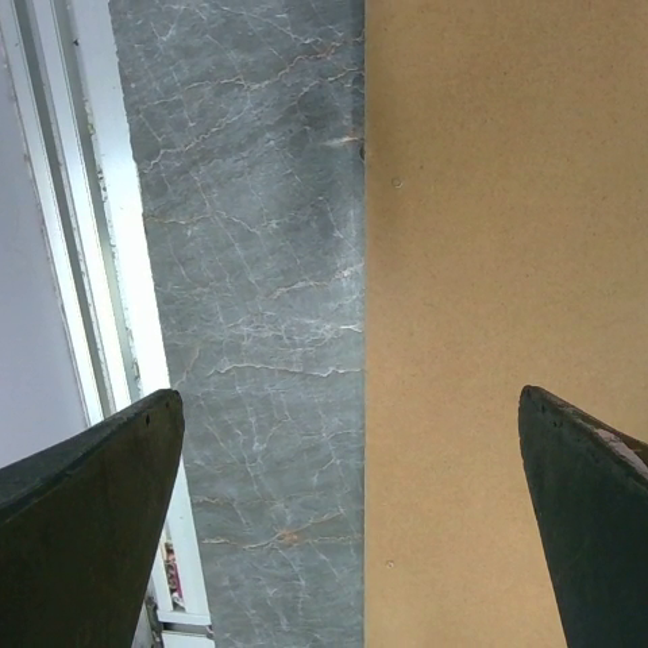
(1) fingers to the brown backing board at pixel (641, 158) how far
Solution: 15.0 cm
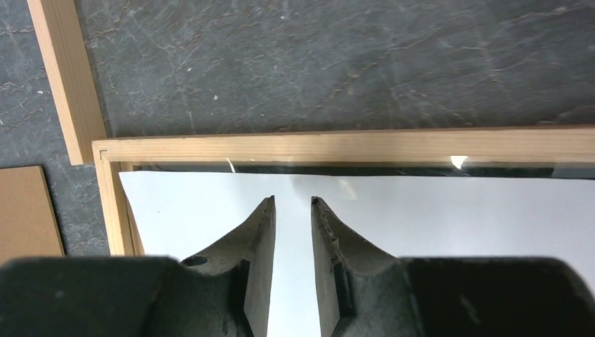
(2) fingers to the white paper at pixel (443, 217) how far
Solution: 8.5 cm
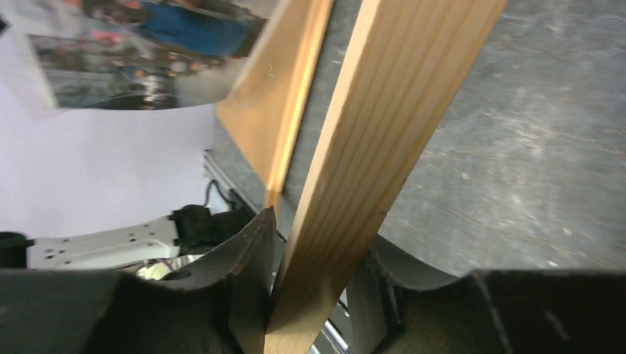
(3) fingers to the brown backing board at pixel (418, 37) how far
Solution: 10.1 cm
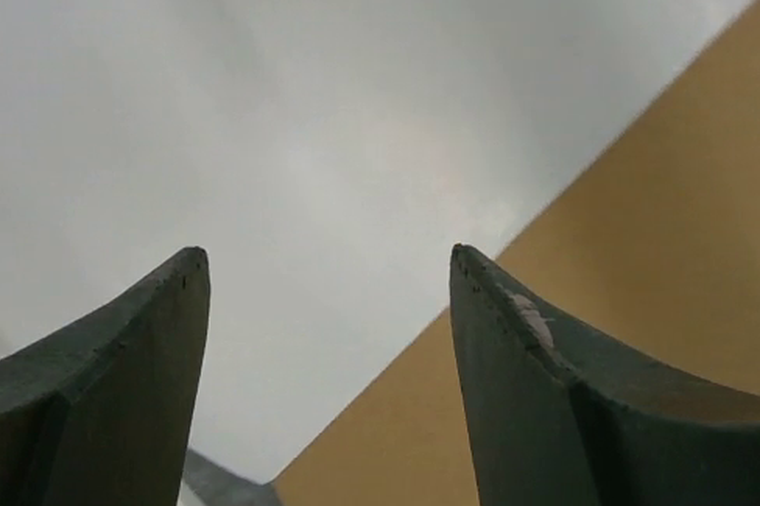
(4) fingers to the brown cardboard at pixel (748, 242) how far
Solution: 19.9 cm
